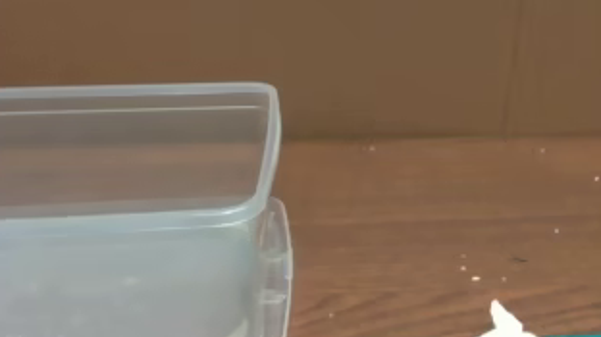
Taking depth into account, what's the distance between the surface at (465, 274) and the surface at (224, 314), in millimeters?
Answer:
171 millimeters
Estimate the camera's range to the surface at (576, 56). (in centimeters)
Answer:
57.8 centimeters
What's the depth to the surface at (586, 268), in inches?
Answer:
16.0 inches
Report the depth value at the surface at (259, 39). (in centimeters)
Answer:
58.6 centimeters
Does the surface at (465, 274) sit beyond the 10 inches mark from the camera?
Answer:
Yes
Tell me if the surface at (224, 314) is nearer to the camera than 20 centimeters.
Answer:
No
